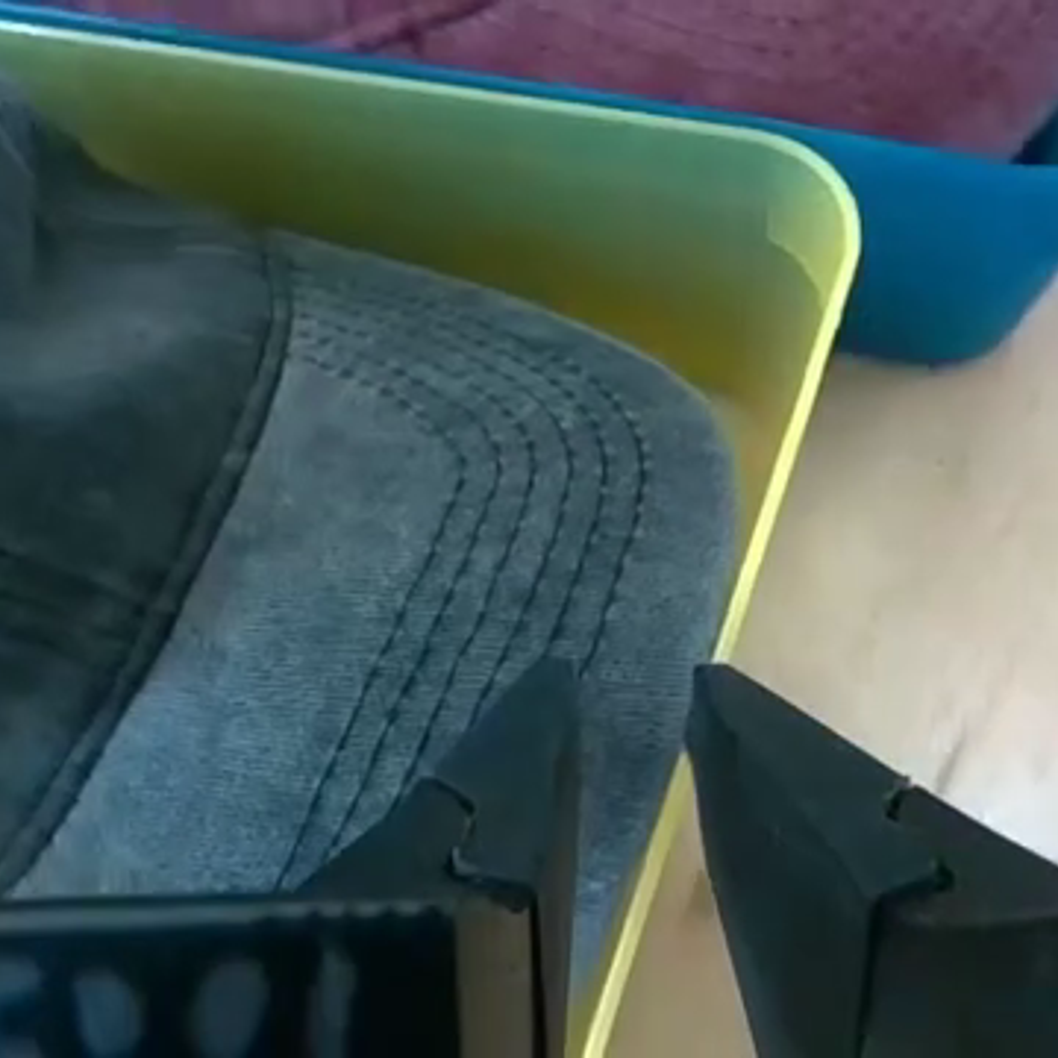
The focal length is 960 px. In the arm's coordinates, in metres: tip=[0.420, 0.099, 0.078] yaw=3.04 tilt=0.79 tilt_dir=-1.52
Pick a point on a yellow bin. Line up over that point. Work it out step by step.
Yellow bin: at (583, 218)
Spot straight below the gripper: (658, 735)
Offset right in the picture ≈ -0.008 m
Offset up in the picture ≈ 0.085 m
Picture right, in the arm's axes = (cos(yaw), sin(yaw)) = (cos(3.04), sin(3.04)) = (-0.995, 0.101)
Picture up, in the arm's axes = (-sin(yaw), cos(yaw)) = (-0.101, -0.995)
Move = offset right · picture right + offset up · picture up = -0.008 · (-0.995, 0.101) + 0.085 · (-0.101, -0.995) = (-0.001, -0.085) m
Goal = tip + move = (0.420, 0.099) + (-0.001, -0.085) = (0.419, 0.014) m
Length of the move = √((-0.001)² + (-0.085)²) = 0.085 m
Lined up to begin with (within 0.02 m)? 0.085 ≥ 0.02, so no
